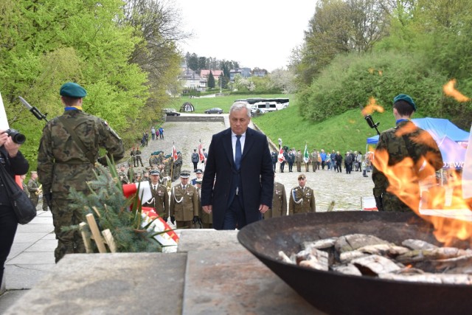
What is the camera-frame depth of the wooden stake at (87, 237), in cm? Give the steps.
Edges: (82, 222), (91, 253)
Actual size across the view: about 24.3 cm
Apparent size = sqrt((91 - 82)^2 + (253 - 222)^2) = 32 px
Focal length: about 510 px
Distance from the camera = focal length * actual size / apparent size = 510 * 24.3 / 32 = 387.3 cm
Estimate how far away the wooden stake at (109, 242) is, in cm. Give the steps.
Edges: (105, 229), (114, 252)
Actual size across the view: about 18.2 cm
Apparent size = sqrt((114 - 105)^2 + (252 - 229)^2) = 25 px
Distance from the camera = focal length * actual size / apparent size = 510 * 18.2 / 25 = 371.3 cm
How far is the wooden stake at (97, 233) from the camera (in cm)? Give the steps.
Edges: (87, 214), (104, 252)
Actual size across the view: about 30.4 cm
Apparent size = sqrt((104 - 87)^2 + (252 - 214)^2) = 42 px
Distance from the camera = focal length * actual size / apparent size = 510 * 30.4 / 42 = 369.1 cm
